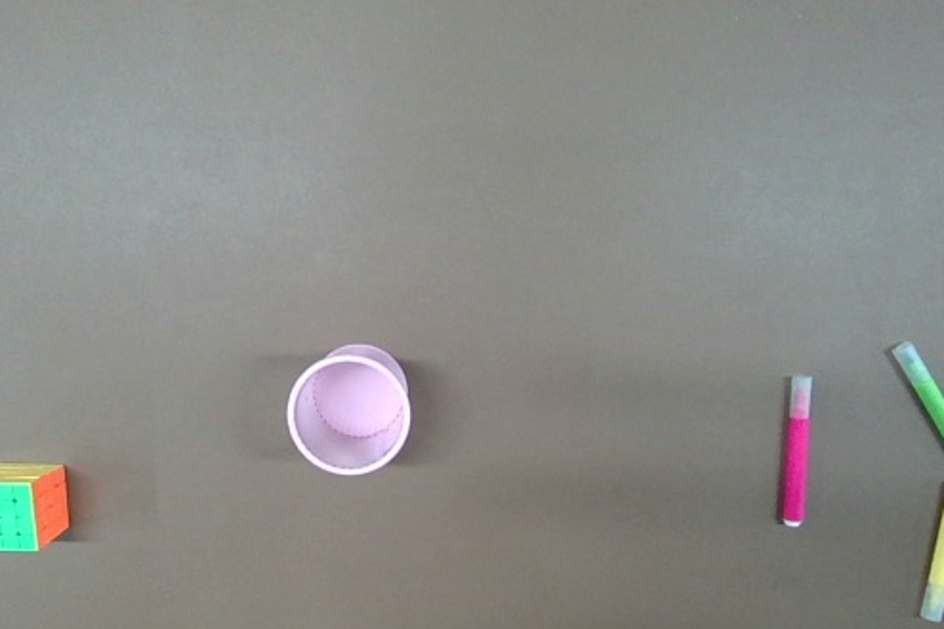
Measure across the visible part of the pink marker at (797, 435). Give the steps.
Real size ≈ 13.0 cm
Opposite edges: (793, 525), (801, 376)
Apparent size = √((801 − 793)² + (525 − 376)²) = 149 px
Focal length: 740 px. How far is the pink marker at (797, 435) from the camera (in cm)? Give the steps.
Depth = focal length × real size ÷ apparent size = 740 × 13.0 ÷ 149 = 64.6 cm
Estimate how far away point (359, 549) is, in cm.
66.6
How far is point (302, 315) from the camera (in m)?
0.624
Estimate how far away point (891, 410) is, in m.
0.627
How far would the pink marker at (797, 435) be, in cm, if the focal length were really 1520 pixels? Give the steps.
Depth = focal length × real size ÷ apparent size = 1520 × 13.0 ÷ 149 = 132.6 cm
